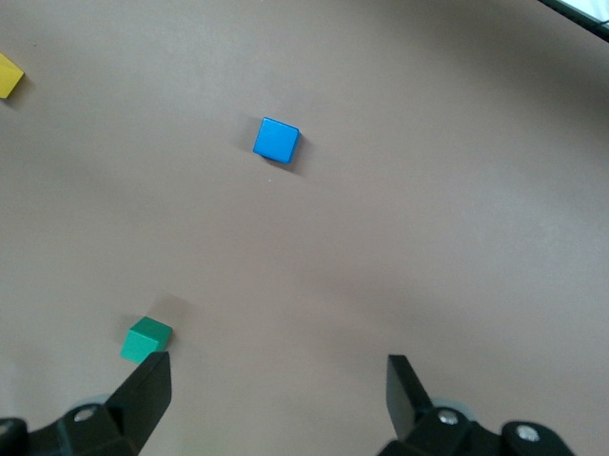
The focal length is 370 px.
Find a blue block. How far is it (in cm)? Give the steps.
Location: (278, 138)
Endpoints: (257, 134), (295, 147)
Size in the image = sqrt((295 - 257)^2 + (147 - 134)^2) = 40 px
Actual size ≈ 5.3 cm
Distance = focal length * actual size / size in the image = 370 * 5.3 / 40 = 49.0 cm
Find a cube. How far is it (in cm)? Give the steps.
Location: (148, 334)
Endpoints: (127, 334), (164, 348)
Size in the image = sqrt((164 - 127)^2 + (348 - 334)^2) = 40 px
Actual size ≈ 5.8 cm
Distance = focal length * actual size / size in the image = 370 * 5.8 / 40 = 53.6 cm
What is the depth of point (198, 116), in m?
0.536
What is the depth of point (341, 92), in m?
0.523
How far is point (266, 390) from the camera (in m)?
0.606
